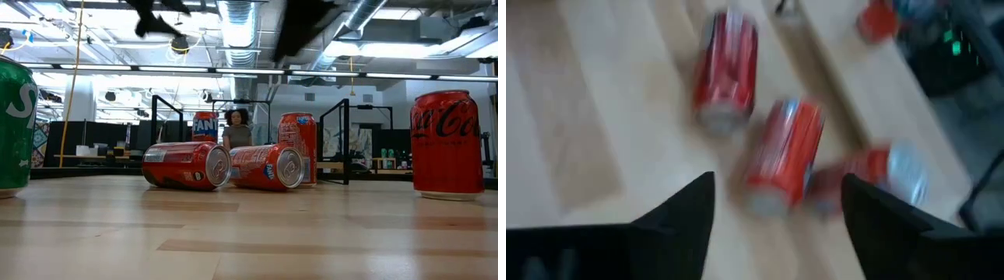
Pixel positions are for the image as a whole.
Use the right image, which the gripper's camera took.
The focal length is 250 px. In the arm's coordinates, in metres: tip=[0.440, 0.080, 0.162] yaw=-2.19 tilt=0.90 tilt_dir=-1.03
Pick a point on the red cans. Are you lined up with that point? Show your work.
Red cans: pixel (782, 156)
Spot straight below the gripper: (694, 223)
Offset right in the picture ≈ 0.062 m
Offset up in the picture ≈ 0.058 m
Picture right, in the arm's axes = (cos(yaw), sin(yaw)) = (cos(-2.19), sin(-2.19)) = (-0.580, -0.814)
Picture up, in the arm's axes = (-sin(yaw), cos(yaw)) = (0.814, -0.580)
Move = offset right * picture right + offset up * picture up = 0.062 * (-0.580, -0.814) + 0.058 * (0.814, -0.580) = (0.011, -0.084) m
Target = tip + move = (0.440, 0.080) + (0.011, -0.084) = (0.451, -0.004) m
Length of the move = sqrt(0.011^2 + (-0.084)^2) = 0.085 m
Lined up (within 0.02 m)? 0.085 >= 0.02, so no
